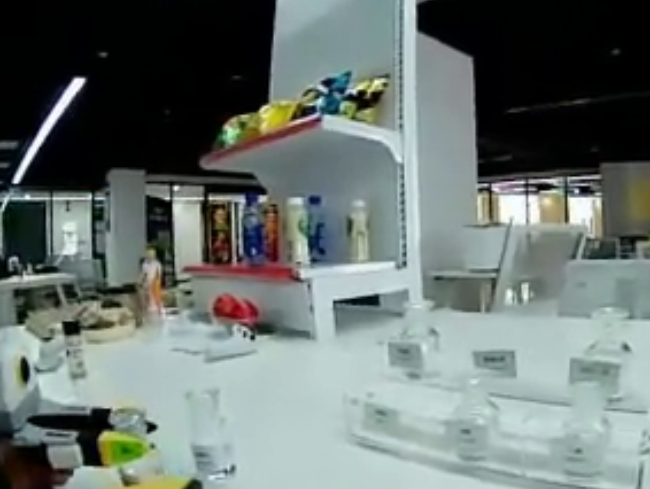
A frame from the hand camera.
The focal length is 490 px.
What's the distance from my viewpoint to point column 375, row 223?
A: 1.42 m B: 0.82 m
A: 1.42 m
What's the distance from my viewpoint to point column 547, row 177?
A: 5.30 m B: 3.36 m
A: 5.30 m
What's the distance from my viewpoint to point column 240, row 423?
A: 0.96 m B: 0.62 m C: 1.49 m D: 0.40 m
B: 0.62 m
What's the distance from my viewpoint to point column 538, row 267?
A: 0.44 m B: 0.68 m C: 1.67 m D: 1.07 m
C: 1.67 m
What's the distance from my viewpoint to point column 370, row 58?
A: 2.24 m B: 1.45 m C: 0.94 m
B: 1.45 m
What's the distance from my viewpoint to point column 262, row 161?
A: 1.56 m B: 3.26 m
A: 1.56 m
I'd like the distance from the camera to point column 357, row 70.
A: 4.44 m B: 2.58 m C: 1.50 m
C: 1.50 m
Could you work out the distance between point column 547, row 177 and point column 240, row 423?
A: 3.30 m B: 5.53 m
B: 5.53 m
